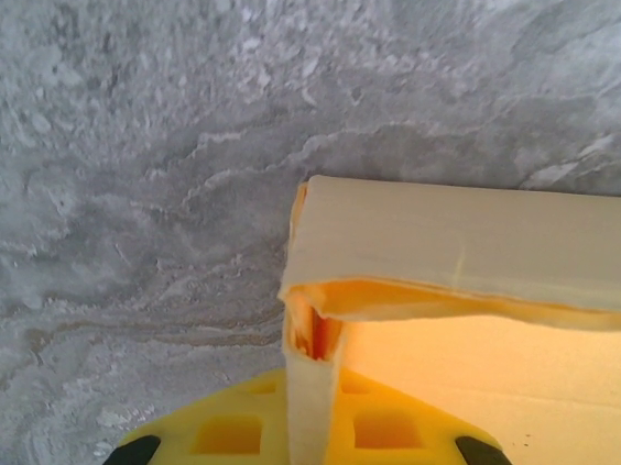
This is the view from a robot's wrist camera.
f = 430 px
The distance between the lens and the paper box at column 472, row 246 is 5.9 centimetres.
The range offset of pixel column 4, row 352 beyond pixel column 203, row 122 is 4.3 centimetres.
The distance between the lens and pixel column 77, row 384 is 12.6 centimetres.
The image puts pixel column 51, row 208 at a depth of 9.5 centimetres.
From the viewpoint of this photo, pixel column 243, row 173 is 8.4 centimetres away.
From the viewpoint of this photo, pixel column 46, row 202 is 9.5 centimetres away.
